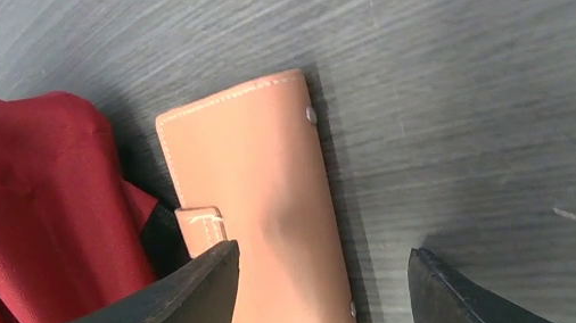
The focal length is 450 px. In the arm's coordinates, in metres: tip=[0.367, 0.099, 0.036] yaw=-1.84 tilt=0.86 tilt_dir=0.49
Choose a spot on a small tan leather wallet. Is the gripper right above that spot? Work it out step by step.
Small tan leather wallet: at (241, 148)
Where the gripper would land: (358, 235)
Offset right in the image ≈ -0.036 m
Offset up in the image ≈ 0.030 m
Image right, in the arm's axes = (cos(yaw), sin(yaw)) = (cos(-1.84), sin(-1.84)) = (-0.266, -0.964)
Image up, in the arm's axes = (-sin(yaw), cos(yaw)) = (0.964, -0.266)
Move = offset right * image right + offset up * image up = -0.036 * (-0.266, -0.964) + 0.030 * (0.964, -0.266) = (0.038, 0.027) m
Goal = tip + move = (0.367, 0.099) + (0.038, 0.027) = (0.405, 0.126) m
Distance to move = sqrt(0.038^2 + 0.027^2) = 0.047 m
Lined up (within 0.02 m)? 0.047 >= 0.02, so no
